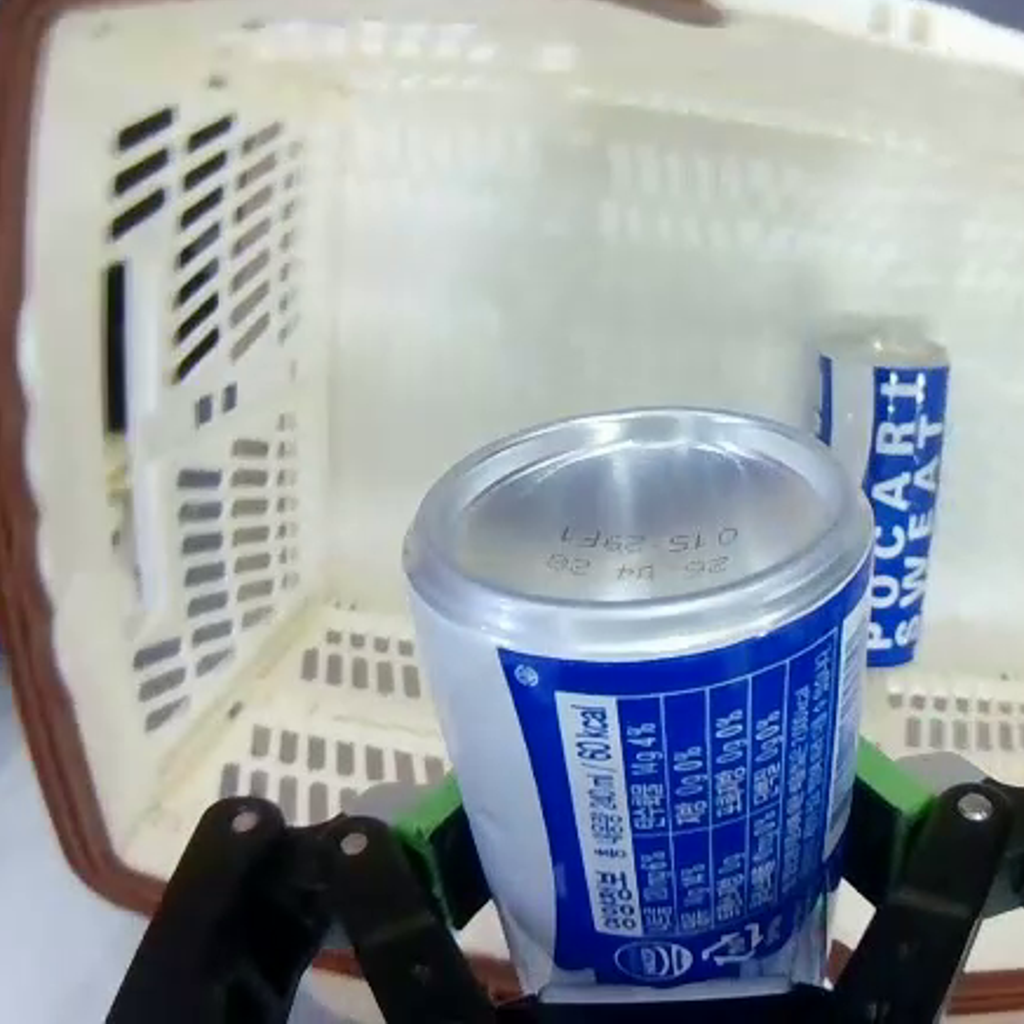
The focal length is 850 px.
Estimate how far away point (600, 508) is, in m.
0.097
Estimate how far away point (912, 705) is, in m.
0.355
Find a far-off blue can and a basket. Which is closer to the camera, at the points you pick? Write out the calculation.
Far-off blue can: at (881, 376), depth ≈ 30.1 cm
Basket: at (344, 203), depth ≈ 33.6 cm
Comparison: 30.1 < 33.6
Answer: far-off blue can
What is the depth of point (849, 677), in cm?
9.3
